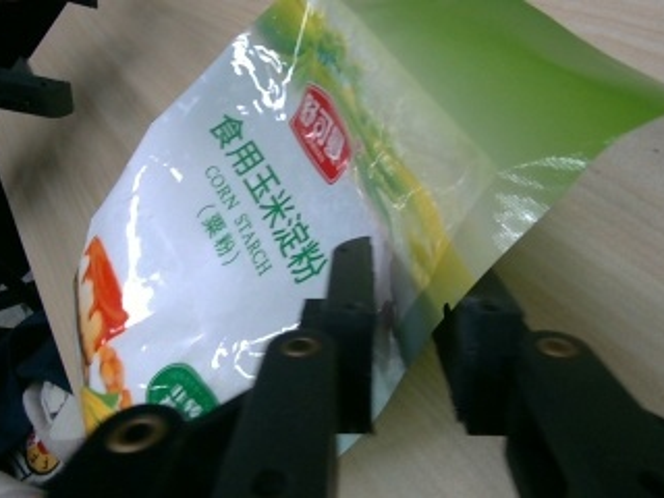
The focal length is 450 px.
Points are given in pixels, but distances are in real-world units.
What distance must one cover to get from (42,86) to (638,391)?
0.983 feet

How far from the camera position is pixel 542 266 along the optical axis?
13.6cm

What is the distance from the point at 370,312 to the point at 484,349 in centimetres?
2.0

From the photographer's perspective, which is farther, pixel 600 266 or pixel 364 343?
pixel 600 266

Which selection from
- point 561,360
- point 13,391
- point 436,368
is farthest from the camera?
point 13,391

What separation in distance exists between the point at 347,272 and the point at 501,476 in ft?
0.279

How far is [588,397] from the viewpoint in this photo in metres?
0.058

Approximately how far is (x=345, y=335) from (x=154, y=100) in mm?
274

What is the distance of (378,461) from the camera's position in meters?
0.146

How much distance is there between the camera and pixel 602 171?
134 mm

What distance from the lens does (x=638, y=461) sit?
47 millimetres

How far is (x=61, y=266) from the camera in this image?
295mm

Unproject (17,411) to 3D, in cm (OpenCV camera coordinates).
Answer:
(-20.6, 10.7, 30.9)

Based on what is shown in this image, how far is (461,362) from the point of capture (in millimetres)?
75

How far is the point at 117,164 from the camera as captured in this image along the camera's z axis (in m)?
0.298

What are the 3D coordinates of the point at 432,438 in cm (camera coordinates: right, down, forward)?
(3.2, 6.0, 13.9)

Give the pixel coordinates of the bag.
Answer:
(264, 206)

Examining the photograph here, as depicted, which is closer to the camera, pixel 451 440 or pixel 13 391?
pixel 451 440
